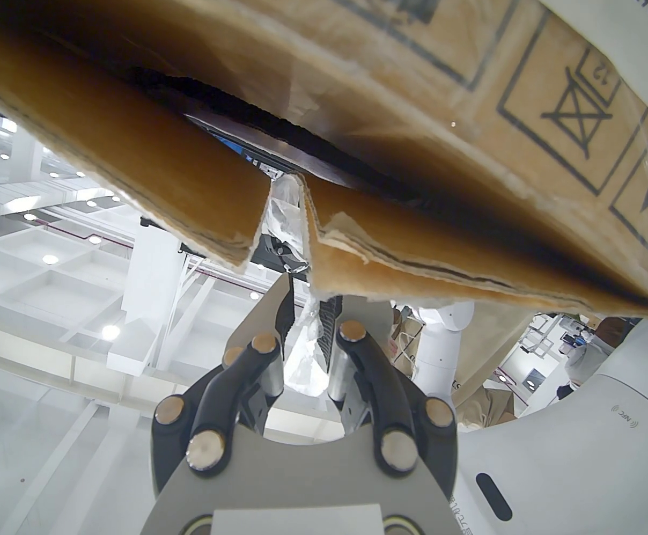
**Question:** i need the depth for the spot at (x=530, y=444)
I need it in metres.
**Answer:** 0.397

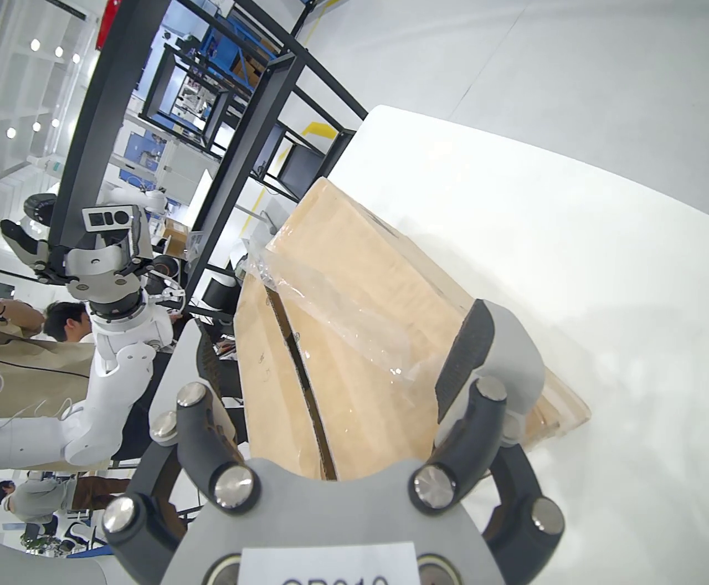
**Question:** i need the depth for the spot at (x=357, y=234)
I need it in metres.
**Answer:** 0.221

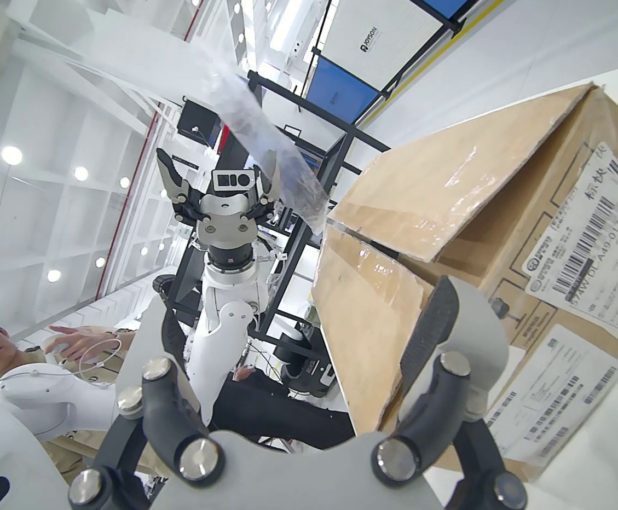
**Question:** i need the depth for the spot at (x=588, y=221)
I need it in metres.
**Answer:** 0.137

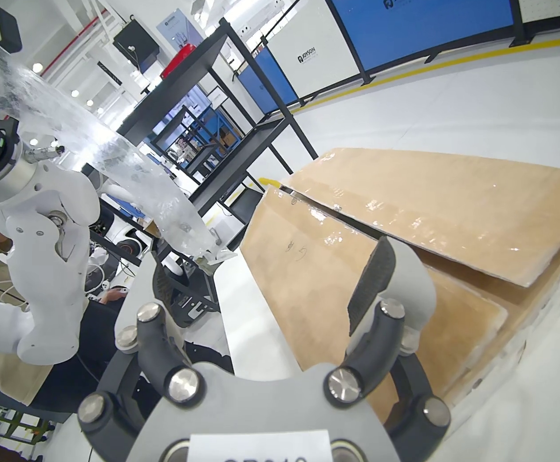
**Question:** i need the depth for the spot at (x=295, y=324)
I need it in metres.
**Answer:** 0.202

